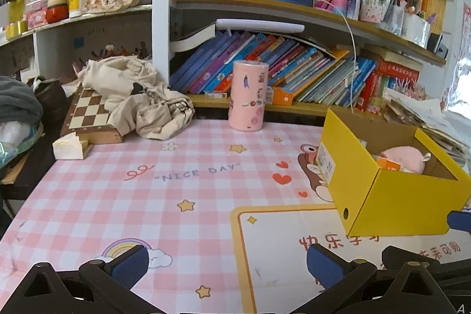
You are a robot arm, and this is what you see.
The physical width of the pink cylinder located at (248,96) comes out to 8.9 cm.
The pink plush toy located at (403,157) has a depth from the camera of 40.2 cm.
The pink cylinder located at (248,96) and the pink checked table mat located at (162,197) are 30.9 cm apart.
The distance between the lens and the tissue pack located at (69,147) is 42.9 cm.
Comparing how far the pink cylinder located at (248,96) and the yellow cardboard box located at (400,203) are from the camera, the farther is the pink cylinder.
